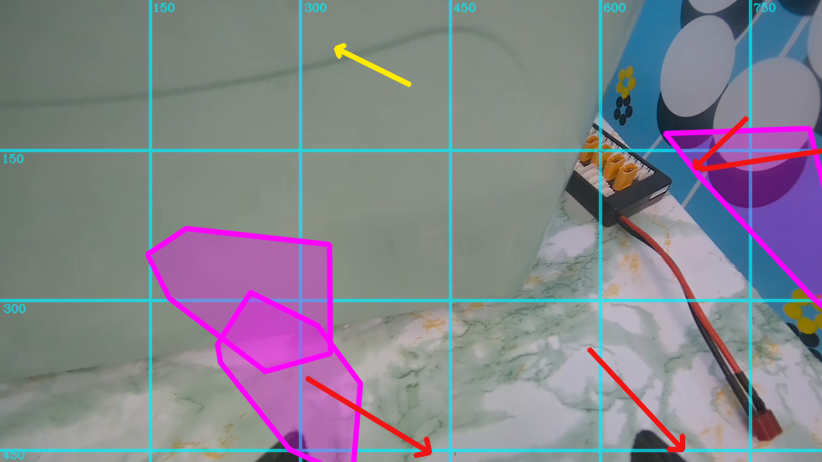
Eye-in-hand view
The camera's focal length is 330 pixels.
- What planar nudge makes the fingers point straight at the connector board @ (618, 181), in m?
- The move is 0.127m right and 0.020m up.
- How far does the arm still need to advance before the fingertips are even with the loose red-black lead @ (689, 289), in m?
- 0.120m from the fingertips.
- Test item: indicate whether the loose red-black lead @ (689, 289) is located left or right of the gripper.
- Right!
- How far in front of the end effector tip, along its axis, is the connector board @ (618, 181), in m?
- About 0.212m.
